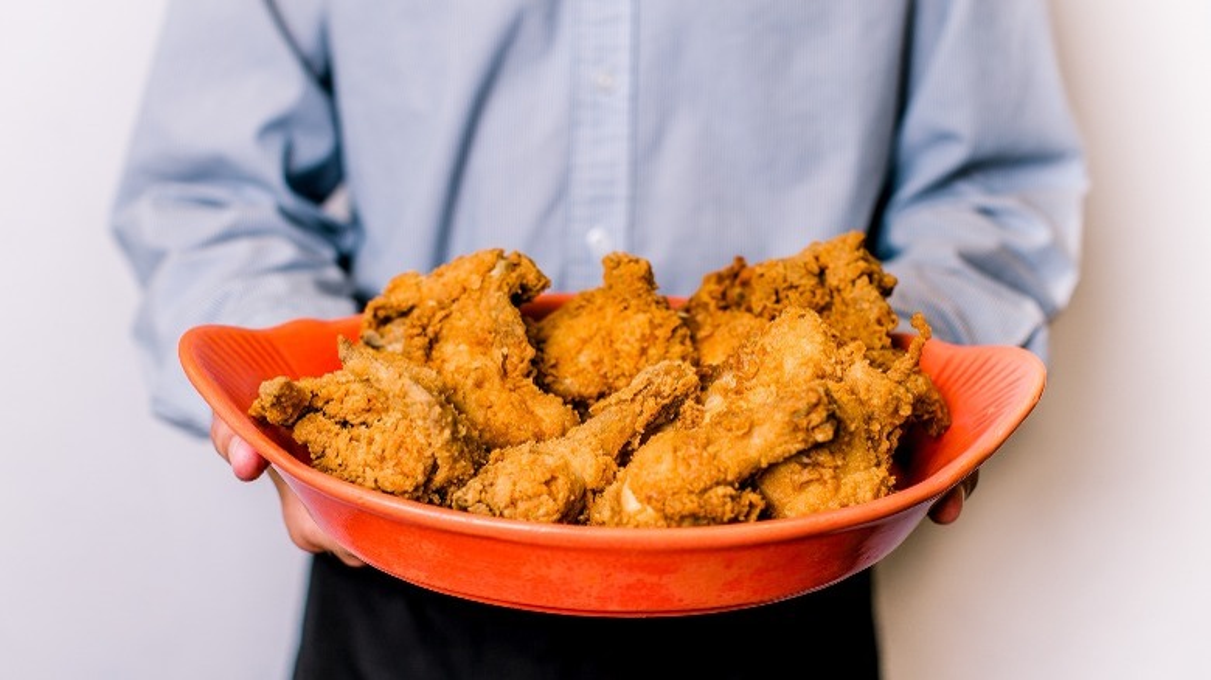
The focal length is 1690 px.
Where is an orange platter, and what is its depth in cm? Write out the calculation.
Location: (609, 550)
Endpoints: (211, 407), (981, 463)
Size in pixels = sqrt((981 - 211)**2 + (463 - 407)**2) = 772 px
Real size ~ 31.7 cm
Depth = focal length * real size / size in pixels = 1690 * 31.7 / 772 = 69.4 cm
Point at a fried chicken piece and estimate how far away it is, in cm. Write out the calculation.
Location: (735, 432)
Endpoints: (610, 525), (837, 339)
Size in pixels = sqrt((837 - 610)**2 + (525 - 339)**2) = 293 px
Real size ~ 12.5 cm
Depth = focal length * real size / size in pixels = 1690 * 12.5 / 293 = 72.1 cm
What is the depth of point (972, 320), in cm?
108.7
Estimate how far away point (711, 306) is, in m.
0.879
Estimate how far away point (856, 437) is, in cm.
74.0
